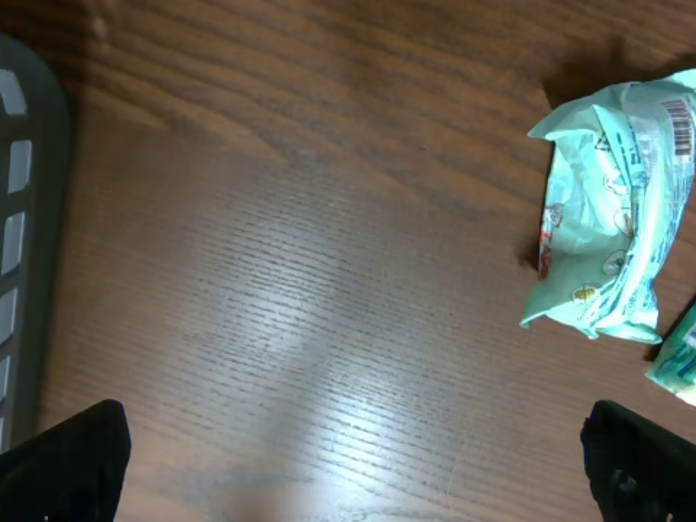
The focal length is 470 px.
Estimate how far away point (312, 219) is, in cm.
24.2
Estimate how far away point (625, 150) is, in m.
0.183
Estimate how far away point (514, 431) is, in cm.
27.1
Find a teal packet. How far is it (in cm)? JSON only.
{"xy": [625, 132], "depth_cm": 18.2}
